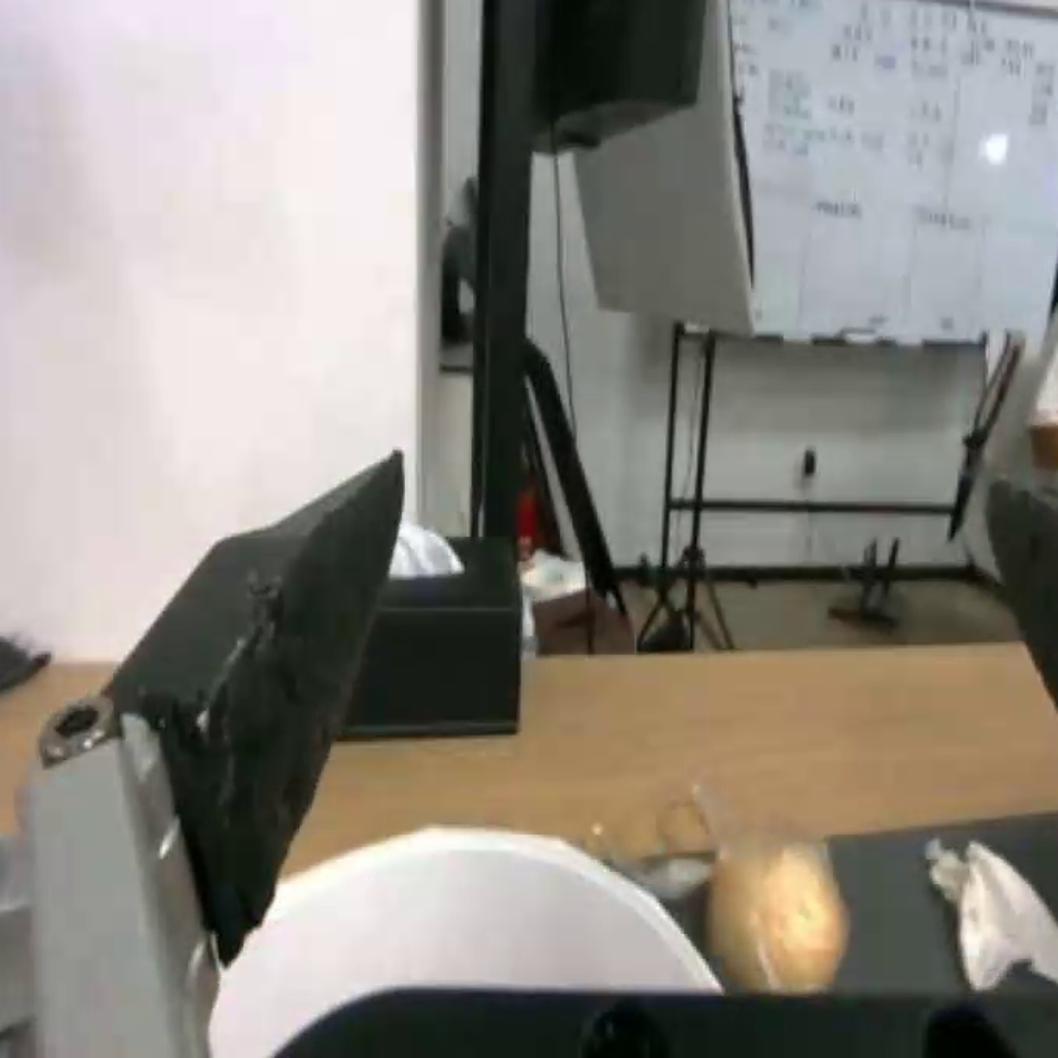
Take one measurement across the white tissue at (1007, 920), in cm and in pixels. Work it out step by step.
Actual span ≈ 6.3 cm
Edge pixels: (961, 953), (1040, 898)
Apparent span = sqrt((1040 - 961)^2 + (953 - 898)^2) = 96 px
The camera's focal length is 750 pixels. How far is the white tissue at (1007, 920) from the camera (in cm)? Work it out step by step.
Depth = focal length * actual span / apparent span = 750 * 6.3 / 96 = 49.2 cm
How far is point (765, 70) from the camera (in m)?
2.731
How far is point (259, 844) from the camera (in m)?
0.085
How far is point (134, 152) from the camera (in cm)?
58.7
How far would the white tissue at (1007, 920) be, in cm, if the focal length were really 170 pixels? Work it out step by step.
Depth = focal length * actual span / apparent span = 170 * 6.3 / 96 = 11.2 cm
